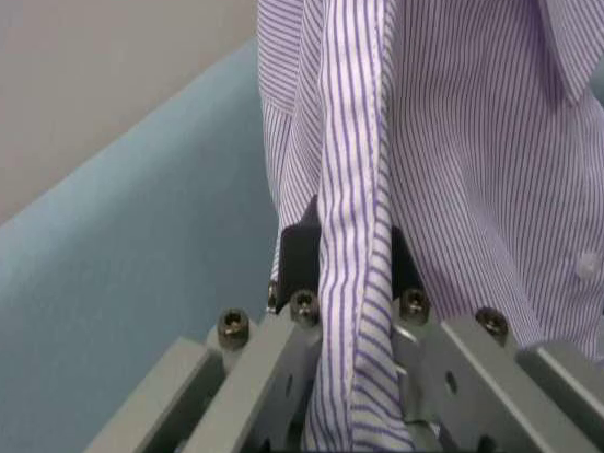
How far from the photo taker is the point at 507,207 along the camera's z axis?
180 millimetres

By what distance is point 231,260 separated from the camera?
54.1cm

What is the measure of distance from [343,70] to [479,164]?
0.337 ft

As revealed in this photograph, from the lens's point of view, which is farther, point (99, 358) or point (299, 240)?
point (99, 358)

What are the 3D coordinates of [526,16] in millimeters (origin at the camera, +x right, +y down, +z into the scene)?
(107, -75, 166)

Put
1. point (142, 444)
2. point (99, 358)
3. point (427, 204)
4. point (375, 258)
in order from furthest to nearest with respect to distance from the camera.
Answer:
point (99, 358) > point (427, 204) > point (375, 258) > point (142, 444)

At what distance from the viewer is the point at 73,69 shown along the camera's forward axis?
52.0 cm

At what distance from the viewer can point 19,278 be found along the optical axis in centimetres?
37.0

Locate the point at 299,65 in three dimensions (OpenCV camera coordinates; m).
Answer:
(-0.001, -0.052, 0.151)

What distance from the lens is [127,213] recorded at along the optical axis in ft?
1.425

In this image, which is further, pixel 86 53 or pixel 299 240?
pixel 86 53

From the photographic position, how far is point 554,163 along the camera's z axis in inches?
6.98

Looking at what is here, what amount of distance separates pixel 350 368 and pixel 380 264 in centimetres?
2.2

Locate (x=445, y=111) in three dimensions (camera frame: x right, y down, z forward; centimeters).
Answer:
(6.7, -4.0, 16.4)

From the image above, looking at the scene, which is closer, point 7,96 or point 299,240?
point 299,240

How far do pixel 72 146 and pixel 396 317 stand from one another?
0.582m

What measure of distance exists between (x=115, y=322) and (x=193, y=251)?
117mm

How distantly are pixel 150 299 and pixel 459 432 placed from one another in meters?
0.439

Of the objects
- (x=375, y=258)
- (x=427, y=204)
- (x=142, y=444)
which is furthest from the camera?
(x=427, y=204)

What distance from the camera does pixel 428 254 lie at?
0.158 metres

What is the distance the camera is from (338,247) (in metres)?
0.102

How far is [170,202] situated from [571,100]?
1.404 ft

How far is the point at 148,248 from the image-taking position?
44.8cm
